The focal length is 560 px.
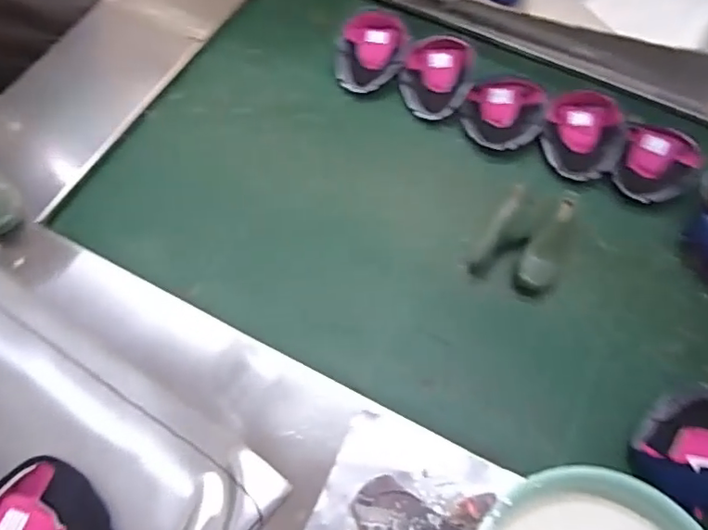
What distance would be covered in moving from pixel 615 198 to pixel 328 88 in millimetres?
572

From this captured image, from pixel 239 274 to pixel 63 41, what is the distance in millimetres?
608

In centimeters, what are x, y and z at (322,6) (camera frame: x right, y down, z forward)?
(-6.5, -53.4, 114.5)

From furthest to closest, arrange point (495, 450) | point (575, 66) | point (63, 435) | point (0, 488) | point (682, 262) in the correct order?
point (575, 66)
point (682, 262)
point (495, 450)
point (63, 435)
point (0, 488)

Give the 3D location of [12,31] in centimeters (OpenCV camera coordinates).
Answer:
(-78.3, -53.5, 126.4)

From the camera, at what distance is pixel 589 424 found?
848 mm

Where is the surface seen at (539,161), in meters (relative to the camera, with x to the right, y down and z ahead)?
(0.343, -0.191, 1.031)

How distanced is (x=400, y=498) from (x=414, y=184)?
20.30 inches

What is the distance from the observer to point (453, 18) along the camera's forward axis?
1146mm

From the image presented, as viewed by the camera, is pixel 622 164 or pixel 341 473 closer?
pixel 341 473

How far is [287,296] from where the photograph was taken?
35.60 inches

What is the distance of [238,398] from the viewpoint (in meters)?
0.801

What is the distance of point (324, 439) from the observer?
0.774 metres

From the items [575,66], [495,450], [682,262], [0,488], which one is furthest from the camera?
[575,66]

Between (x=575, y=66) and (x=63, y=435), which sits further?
(x=575, y=66)

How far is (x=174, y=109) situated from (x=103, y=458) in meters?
0.629

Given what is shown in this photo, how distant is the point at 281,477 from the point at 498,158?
2.208ft

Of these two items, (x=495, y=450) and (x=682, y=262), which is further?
(x=682, y=262)

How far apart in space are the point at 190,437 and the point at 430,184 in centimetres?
57.2

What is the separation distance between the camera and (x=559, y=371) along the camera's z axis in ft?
2.888

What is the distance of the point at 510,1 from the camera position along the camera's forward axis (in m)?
1.146

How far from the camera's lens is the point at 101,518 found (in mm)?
700

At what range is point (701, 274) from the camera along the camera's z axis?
0.948 m
